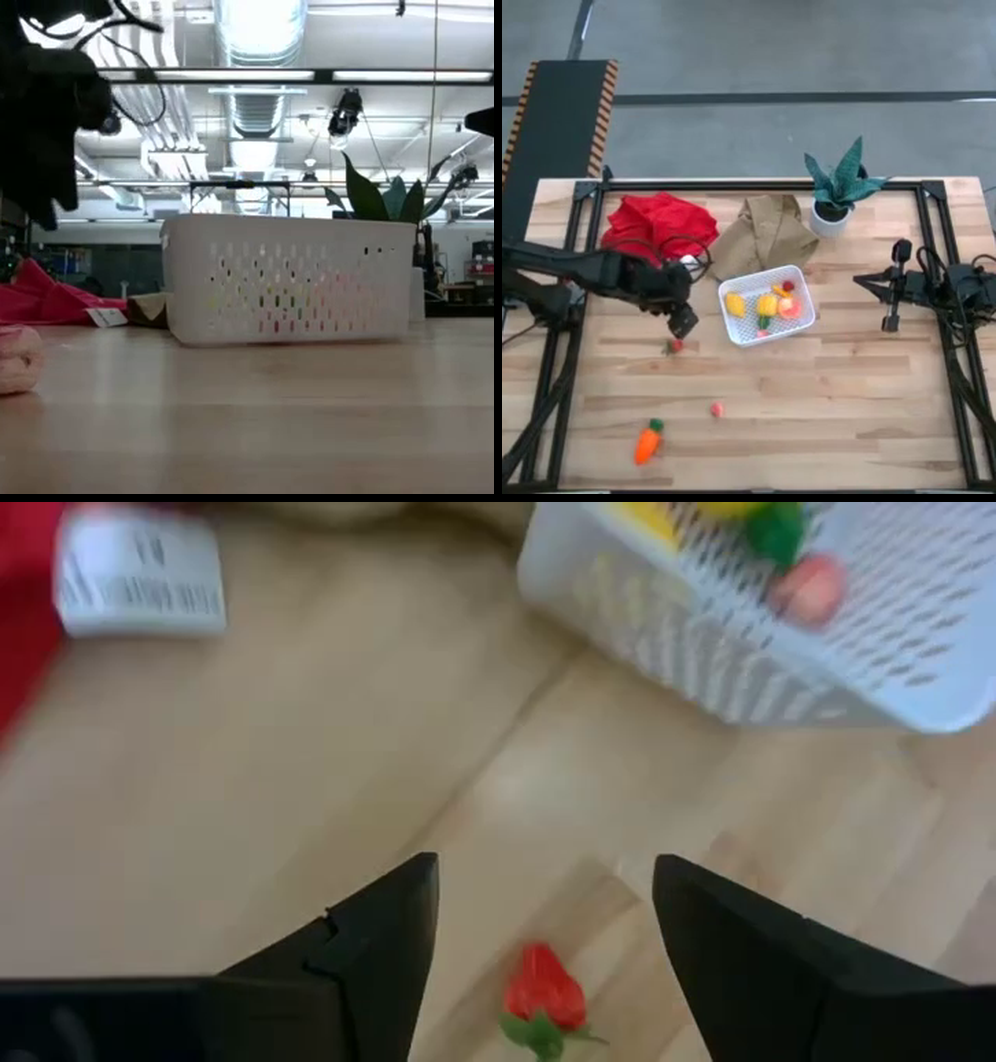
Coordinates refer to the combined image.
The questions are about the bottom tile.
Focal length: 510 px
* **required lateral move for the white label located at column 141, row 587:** left
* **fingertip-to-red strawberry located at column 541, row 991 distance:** 122 mm
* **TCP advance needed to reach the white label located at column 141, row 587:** 98 mm
